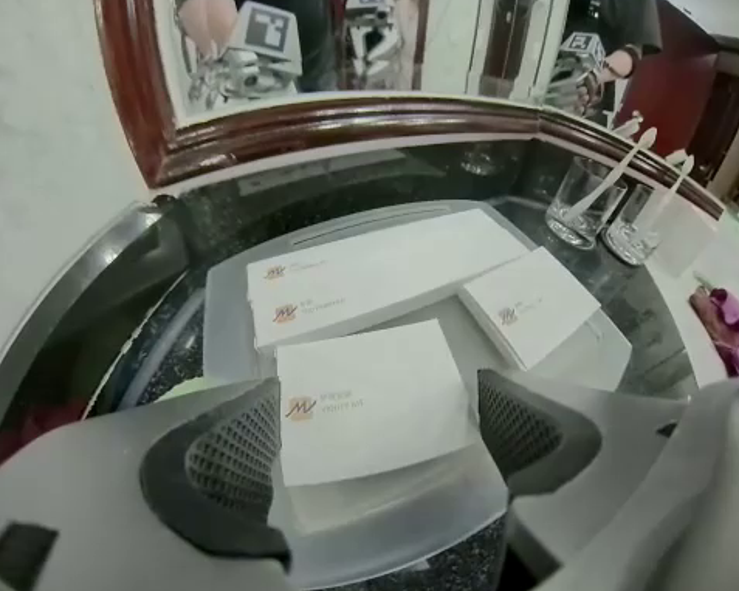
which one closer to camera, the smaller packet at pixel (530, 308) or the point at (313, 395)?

point at (313, 395)

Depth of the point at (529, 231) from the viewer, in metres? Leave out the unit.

0.257

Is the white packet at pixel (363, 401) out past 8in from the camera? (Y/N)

N

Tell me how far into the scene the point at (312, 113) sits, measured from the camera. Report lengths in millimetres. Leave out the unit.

125

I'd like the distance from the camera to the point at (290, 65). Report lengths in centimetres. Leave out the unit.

10.0

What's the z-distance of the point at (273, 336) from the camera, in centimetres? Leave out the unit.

12.2

